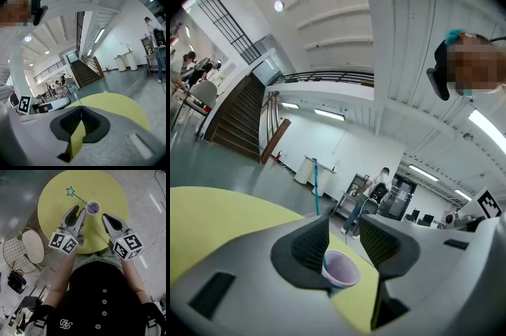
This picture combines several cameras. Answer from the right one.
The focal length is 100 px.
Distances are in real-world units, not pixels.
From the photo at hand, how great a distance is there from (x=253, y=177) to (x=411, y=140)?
363.2 cm

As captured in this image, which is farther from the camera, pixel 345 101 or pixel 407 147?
pixel 407 147

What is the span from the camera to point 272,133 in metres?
2.25

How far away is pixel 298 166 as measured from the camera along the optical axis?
129.25 inches

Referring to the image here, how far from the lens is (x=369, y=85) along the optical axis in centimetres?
203.4

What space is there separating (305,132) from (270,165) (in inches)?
70.55

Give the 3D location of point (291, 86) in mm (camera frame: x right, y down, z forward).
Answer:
(-1673, -2859, 2742)

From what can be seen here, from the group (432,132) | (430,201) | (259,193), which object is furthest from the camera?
(430,201)

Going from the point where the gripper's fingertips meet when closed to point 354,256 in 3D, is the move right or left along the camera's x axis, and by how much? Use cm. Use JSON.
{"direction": "right", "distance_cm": 3.6}

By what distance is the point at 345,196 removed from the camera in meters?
2.41

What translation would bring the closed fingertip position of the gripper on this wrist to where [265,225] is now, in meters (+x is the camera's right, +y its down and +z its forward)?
(-0.226, 0.111, 0.119)

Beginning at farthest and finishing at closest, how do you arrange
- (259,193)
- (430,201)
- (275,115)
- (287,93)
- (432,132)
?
(430,201), (287,93), (275,115), (432,132), (259,193)

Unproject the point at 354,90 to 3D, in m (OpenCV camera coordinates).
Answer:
(0.339, -1.769, 1.880)

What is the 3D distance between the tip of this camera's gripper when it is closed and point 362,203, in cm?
197.5

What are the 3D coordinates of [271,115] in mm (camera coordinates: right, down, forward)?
(-2078, -1598, 2562)

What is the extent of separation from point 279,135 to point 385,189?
2736mm

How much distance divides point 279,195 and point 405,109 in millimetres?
2691

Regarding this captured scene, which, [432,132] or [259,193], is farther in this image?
[432,132]

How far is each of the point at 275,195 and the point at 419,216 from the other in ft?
19.55

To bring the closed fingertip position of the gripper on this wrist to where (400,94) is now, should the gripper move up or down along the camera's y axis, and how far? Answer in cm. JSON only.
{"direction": "up", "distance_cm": 144.6}

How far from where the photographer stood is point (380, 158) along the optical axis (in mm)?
2633

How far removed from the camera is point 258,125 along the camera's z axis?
2381 mm

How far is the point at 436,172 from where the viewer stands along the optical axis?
267.4 cm

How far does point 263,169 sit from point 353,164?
2.25 metres

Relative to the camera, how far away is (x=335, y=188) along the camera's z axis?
9.010 feet

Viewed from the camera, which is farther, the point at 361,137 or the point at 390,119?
the point at 361,137

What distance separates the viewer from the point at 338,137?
10.295ft
